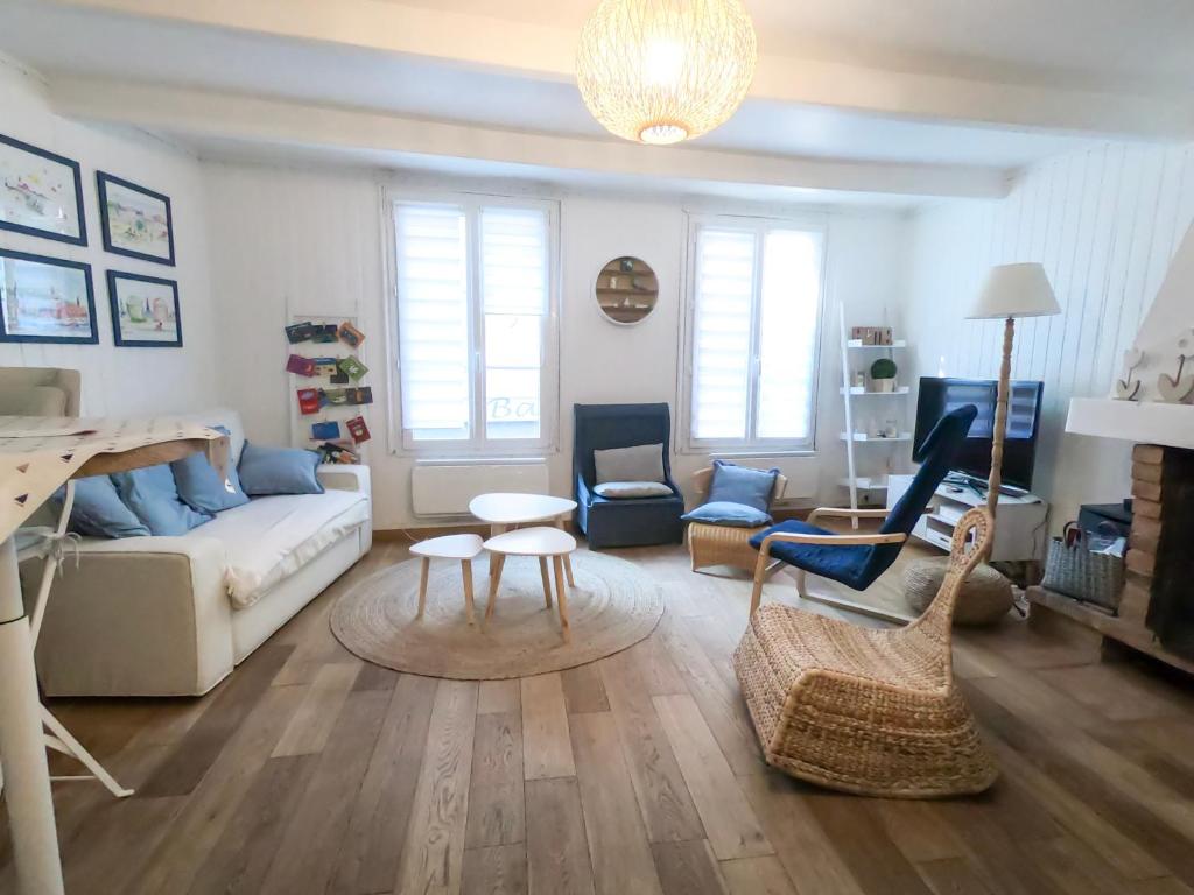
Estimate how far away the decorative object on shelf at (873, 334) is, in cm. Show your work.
Edges: (849, 336), (892, 336)
True size ≈ 33.3 cm
Size in pixels = 892 − 849 = 43 px
Focal length ≈ 580 px
Distance from the camera = focal length × true size / size in pixels = 580 × 33.3 / 43 = 449.2 cm
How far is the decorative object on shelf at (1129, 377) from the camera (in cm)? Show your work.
Edges: (1140, 349), (1123, 400)
True size ≈ 23.6 cm
Size in pixels = √((1140 − 1123)² + (400 − 349)²) = 54 px
Distance from the camera = focal length × true size / size in pixels = 580 × 23.6 / 54 = 253.5 cm
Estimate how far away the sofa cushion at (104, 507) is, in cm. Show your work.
Edges: (69, 529), (148, 529)
True size ≈ 30.2 cm
Size in pixels = 148 − 69 = 79 px
Distance from the camera = focal length × true size / size in pixels = 580 × 30.2 / 79 = 221.7 cm
